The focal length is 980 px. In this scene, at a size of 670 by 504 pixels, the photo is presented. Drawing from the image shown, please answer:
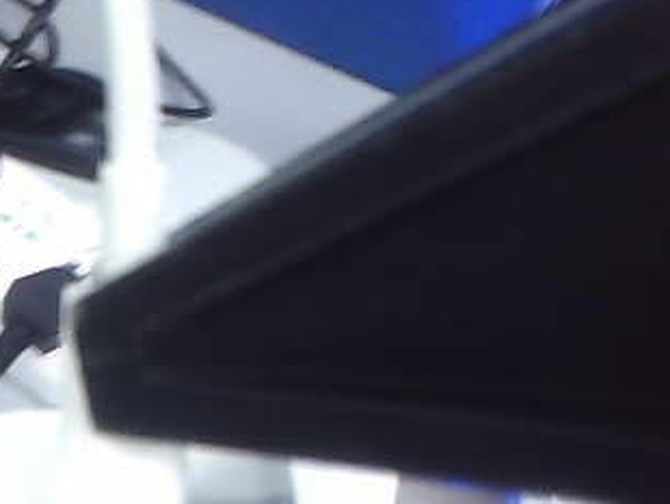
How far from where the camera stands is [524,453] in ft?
0.22

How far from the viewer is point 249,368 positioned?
73 mm

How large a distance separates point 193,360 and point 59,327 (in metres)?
0.36

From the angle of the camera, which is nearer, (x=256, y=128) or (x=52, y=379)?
(x=52, y=379)

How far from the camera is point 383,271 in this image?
6.9cm

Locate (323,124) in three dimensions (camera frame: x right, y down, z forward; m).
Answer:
(-0.009, -0.095, 0.732)

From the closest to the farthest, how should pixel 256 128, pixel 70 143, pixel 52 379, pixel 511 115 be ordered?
pixel 511 115, pixel 52 379, pixel 70 143, pixel 256 128

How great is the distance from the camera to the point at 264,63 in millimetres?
754

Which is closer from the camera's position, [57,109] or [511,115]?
[511,115]

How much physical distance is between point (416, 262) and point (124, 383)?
2.5 centimetres

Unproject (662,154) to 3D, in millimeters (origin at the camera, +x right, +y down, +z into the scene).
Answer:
(20, -6, 63)

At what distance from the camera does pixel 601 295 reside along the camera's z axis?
66 mm

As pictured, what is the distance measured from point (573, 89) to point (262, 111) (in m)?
0.66

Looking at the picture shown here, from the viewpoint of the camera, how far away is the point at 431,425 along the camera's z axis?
6.8 cm

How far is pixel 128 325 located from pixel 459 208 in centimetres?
2.7

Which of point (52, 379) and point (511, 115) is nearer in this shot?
point (511, 115)

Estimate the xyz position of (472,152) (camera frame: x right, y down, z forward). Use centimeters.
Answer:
(0.9, -0.7, 6.7)

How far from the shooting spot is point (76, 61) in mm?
681

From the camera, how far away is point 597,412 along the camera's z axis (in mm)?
66

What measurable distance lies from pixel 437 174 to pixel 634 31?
1.5 centimetres

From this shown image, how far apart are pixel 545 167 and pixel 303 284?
1.8 centimetres

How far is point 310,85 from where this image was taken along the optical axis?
29.84 inches

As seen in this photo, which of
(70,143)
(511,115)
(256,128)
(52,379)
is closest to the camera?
(511,115)
